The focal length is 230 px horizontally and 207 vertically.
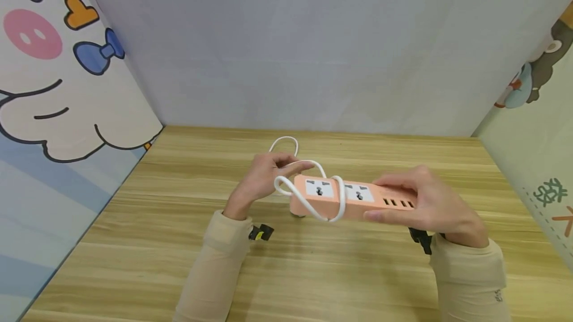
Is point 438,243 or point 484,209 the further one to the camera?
point 484,209

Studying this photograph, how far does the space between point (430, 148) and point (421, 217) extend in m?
0.491

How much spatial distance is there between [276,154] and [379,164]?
0.340 meters

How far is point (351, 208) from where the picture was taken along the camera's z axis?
0.870ft

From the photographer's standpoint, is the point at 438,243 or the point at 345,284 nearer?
the point at 438,243

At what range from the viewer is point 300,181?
0.937 feet

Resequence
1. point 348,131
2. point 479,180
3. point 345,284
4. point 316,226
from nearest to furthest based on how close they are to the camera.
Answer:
point 345,284
point 316,226
point 479,180
point 348,131

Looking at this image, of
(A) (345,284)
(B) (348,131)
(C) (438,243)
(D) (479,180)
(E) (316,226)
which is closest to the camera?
(C) (438,243)

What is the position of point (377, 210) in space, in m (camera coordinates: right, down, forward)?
(0.100, 0.062, 0.262)

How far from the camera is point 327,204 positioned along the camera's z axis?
0.855ft

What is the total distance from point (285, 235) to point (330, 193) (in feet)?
0.898

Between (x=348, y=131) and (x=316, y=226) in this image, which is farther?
(x=348, y=131)

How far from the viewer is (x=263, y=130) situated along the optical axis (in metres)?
0.769

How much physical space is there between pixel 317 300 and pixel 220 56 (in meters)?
0.677

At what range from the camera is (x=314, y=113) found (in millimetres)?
714

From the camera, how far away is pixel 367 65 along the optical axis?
1.993ft

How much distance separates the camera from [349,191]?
282 mm

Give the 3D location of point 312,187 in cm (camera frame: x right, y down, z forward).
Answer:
(2.7, 3.4, 28.0)

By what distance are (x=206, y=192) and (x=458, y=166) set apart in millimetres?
666

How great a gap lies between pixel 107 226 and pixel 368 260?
58.4 centimetres

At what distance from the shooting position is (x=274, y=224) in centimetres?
52.2

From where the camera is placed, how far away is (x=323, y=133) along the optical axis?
2.457 ft

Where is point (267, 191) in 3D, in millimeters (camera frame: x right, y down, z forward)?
(-37, 51, 362)
